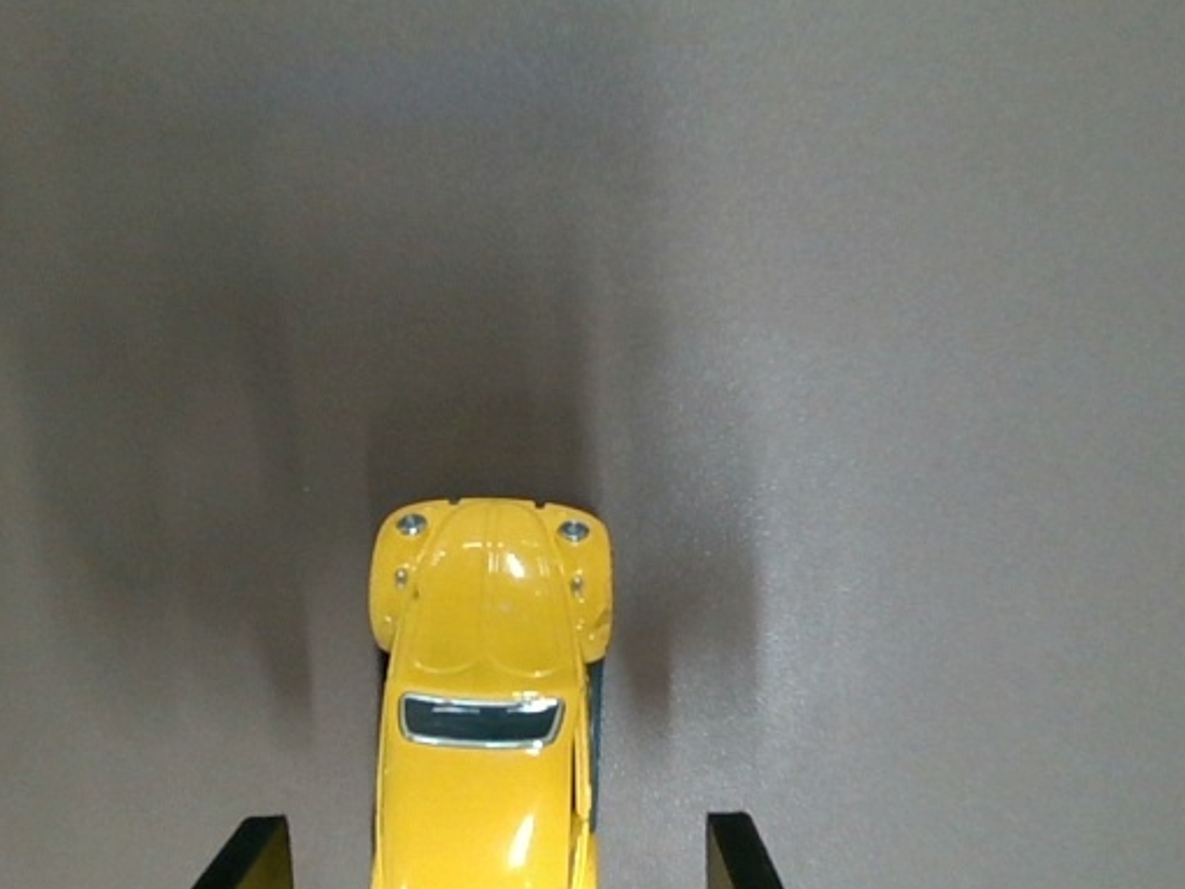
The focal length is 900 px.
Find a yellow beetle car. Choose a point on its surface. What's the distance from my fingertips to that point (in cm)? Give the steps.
Where the fingertips would meet: at (500, 841), depth ≈ 16.4 cm
Yellow beetle car: at (490, 589), depth ≈ 15.0 cm
Forward = object depth - fingertip depth = 15.0 - 16.4 = -1.4 cm
Right of the fingertips ≈ -0.1 cm
Down from the fingertips ≈ -4.7 cm
Straight-line distance = sqrt(forward^2 + right^2 + down^2) = sqrt((-1.4)^2 + (-0.1)^2 + (-4.7)^2) = 4.9 cm
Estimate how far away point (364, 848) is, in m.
0.20
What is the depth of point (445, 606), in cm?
15.0
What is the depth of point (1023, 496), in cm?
18.8
